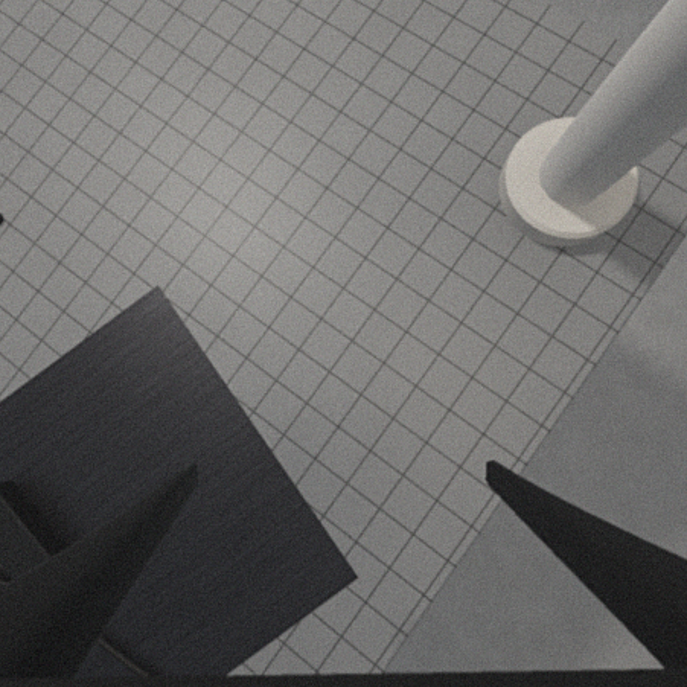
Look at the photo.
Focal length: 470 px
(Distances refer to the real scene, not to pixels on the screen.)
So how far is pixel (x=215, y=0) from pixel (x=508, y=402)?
15.9 inches
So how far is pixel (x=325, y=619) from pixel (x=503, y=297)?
10.3 inches
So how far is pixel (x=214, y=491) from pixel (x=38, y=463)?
5.5 inches
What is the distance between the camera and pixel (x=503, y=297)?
13.8 inches
